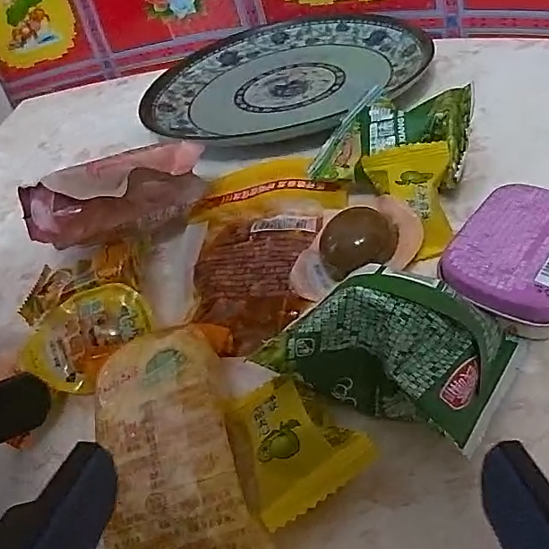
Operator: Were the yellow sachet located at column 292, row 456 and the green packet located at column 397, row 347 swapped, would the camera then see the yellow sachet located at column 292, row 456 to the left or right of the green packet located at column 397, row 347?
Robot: right
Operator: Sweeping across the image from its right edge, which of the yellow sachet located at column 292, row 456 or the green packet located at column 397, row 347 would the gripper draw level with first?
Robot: the green packet
